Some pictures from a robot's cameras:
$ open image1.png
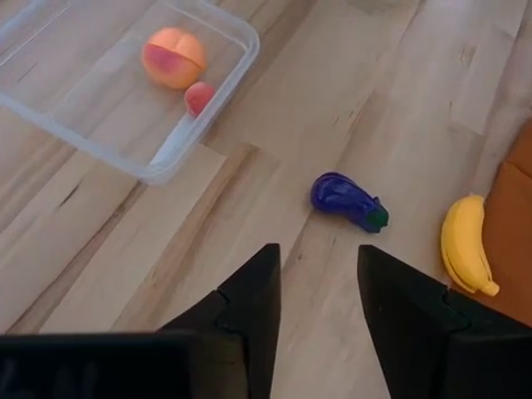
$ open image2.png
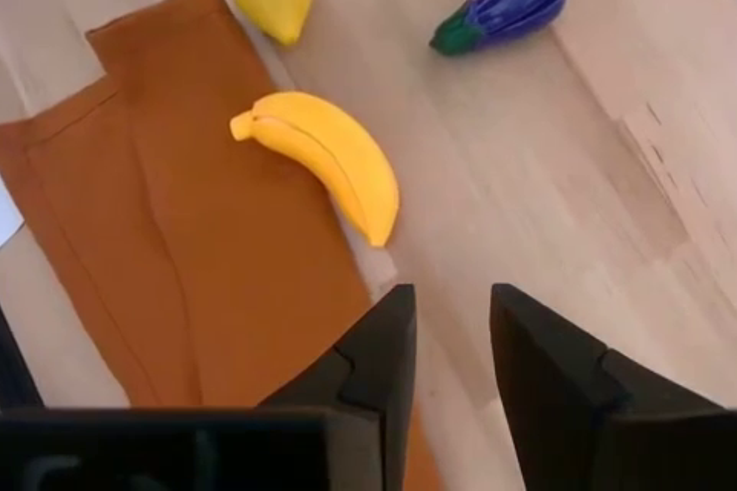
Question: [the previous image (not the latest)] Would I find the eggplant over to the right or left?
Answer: right

